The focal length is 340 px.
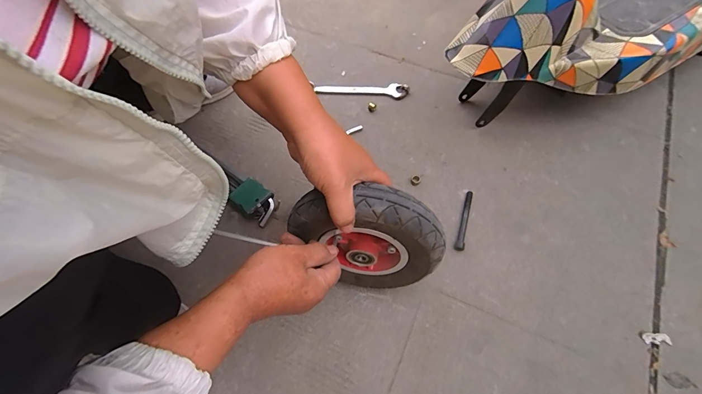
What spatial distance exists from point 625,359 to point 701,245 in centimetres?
23.2

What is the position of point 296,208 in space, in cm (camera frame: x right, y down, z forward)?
(-6.0, 1.3, 37.5)

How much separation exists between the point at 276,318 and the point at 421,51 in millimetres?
571

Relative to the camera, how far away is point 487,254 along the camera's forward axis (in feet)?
1.667

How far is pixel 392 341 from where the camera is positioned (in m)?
0.451

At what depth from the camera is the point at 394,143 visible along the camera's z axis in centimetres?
59.3

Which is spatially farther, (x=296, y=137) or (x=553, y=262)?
(x=553, y=262)

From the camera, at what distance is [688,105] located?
621 mm

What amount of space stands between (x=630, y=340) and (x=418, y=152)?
15.41 inches

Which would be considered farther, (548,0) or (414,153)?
(414,153)

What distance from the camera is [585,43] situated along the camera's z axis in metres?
0.477

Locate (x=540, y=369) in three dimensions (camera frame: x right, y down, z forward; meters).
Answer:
(0.245, 0.223, 0.438)

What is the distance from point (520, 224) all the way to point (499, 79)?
0.219 m

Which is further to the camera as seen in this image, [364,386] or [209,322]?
[364,386]

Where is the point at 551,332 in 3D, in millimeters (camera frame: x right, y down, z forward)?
(268, 181, 453)

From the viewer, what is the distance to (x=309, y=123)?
306 mm

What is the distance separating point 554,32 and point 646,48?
15.9 cm

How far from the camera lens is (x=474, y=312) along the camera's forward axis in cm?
46.8

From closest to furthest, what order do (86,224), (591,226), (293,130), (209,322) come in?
(86,224), (209,322), (293,130), (591,226)

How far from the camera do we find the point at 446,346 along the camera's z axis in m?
0.450

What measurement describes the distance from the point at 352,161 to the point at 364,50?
1.468 ft

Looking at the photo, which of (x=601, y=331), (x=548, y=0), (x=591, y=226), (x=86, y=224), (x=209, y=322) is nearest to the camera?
(x=86, y=224)

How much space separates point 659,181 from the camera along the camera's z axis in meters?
0.552
